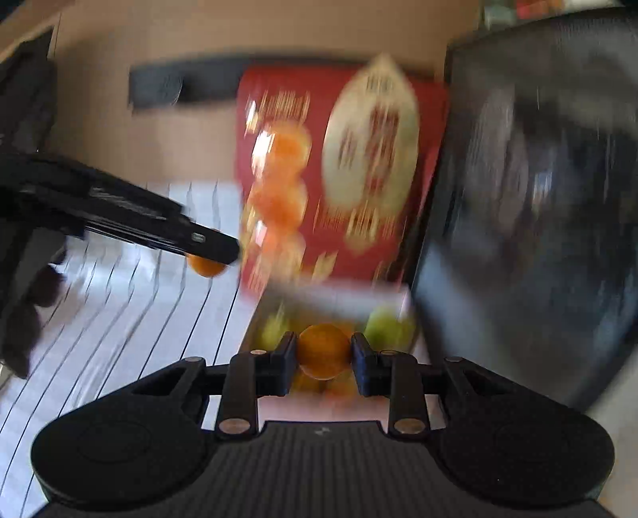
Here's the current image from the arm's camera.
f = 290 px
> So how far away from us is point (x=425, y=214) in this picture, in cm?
40.3
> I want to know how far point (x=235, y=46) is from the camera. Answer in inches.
13.8
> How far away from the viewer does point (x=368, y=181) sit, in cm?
35.7
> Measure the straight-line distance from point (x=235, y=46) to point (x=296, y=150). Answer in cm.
21.8
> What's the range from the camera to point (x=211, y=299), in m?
0.461
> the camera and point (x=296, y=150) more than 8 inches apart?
Yes
